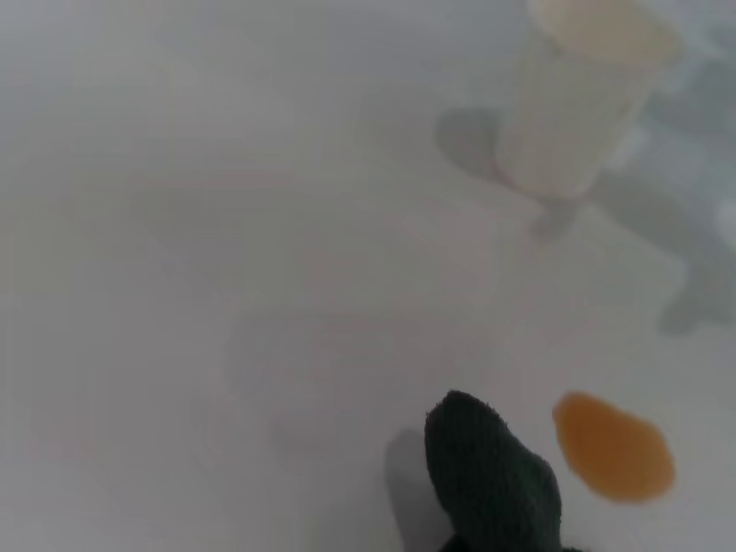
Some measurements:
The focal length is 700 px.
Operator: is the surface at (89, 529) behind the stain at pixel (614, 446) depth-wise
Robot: no
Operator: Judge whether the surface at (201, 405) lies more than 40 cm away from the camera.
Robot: no
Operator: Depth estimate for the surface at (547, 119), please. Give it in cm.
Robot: 31.3 cm
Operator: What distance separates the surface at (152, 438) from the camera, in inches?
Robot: 8.8 in
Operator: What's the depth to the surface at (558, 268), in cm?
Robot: 31.6 cm
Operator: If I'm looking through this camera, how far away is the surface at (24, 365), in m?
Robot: 0.234 m
